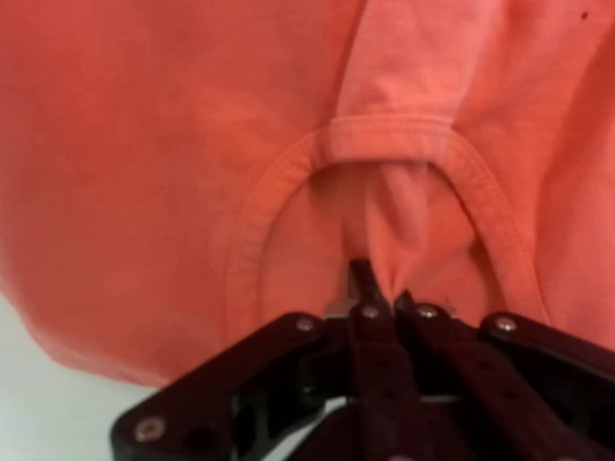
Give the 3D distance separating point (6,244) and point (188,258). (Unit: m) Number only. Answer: 0.061
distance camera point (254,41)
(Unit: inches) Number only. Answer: 5.6
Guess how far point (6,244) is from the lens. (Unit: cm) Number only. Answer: 15.3
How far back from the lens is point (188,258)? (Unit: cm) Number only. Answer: 15.7
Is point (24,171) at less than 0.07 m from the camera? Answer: No
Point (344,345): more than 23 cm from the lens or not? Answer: No
